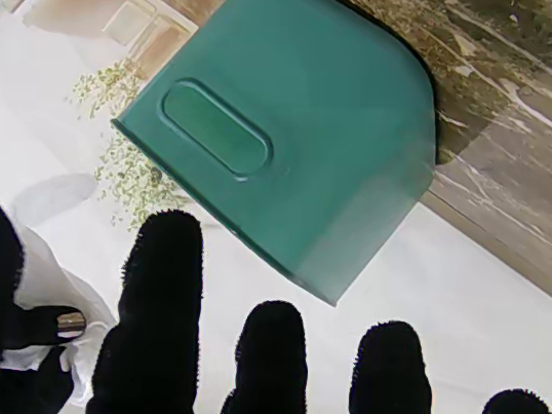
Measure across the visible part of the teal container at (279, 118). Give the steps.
Physical size: about 14.2 cm
Edges: (218, 219), (381, 29)
Apparent size = sqrt((381 - 218)^2 + (219 - 29)^2) = 250 px
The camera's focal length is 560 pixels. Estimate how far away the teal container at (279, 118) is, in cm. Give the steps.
Distance = focal length * physical size / apparent size = 560 * 14.2 / 250 = 31.8 cm
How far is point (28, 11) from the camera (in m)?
0.99
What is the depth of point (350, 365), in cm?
64.0
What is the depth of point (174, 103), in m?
0.34
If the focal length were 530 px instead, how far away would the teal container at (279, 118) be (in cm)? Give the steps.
Distance = focal length * physical size / apparent size = 530 * 14.2 / 250 = 30.1 cm
